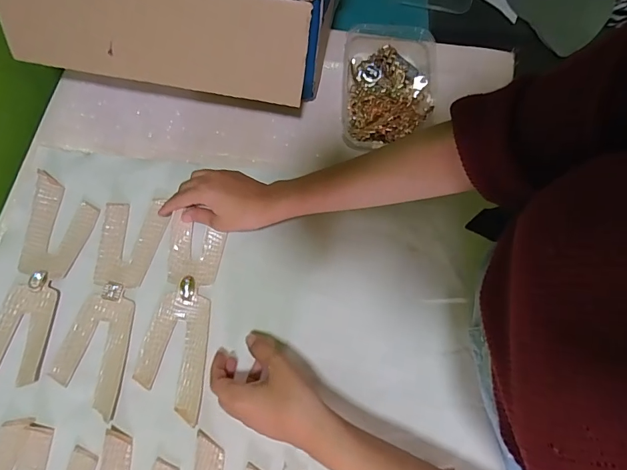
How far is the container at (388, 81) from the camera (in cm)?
56.5
